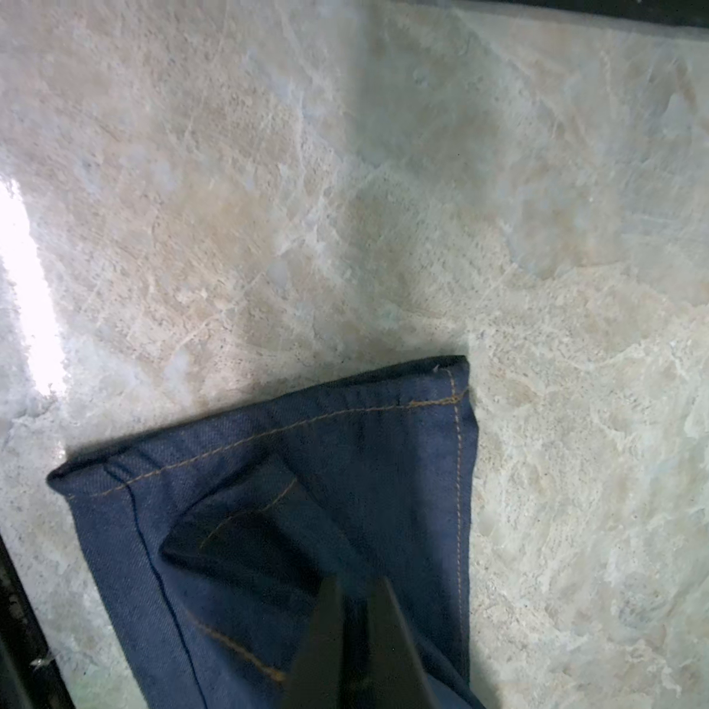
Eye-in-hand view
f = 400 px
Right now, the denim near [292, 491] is 7 cm from the gripper tips.
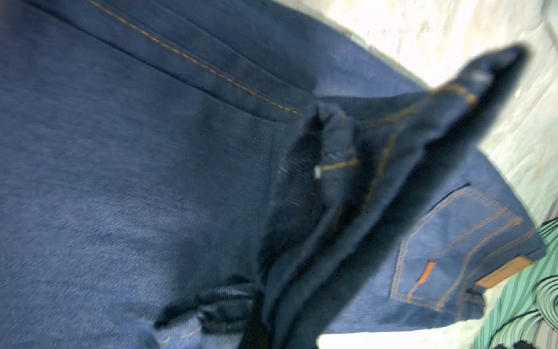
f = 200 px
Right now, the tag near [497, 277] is 44 cm from the gripper tips.
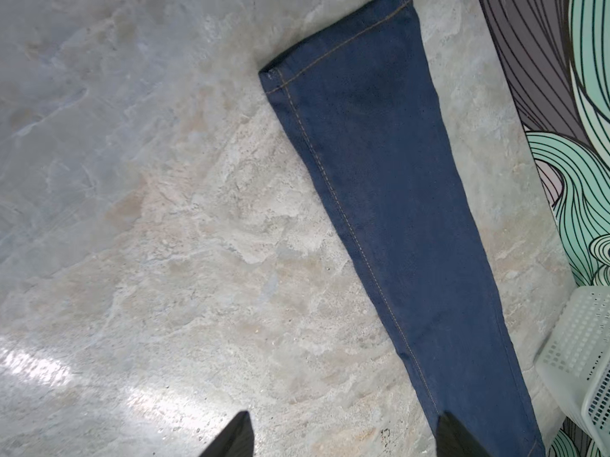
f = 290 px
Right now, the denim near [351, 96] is 24 cm from the gripper tips.
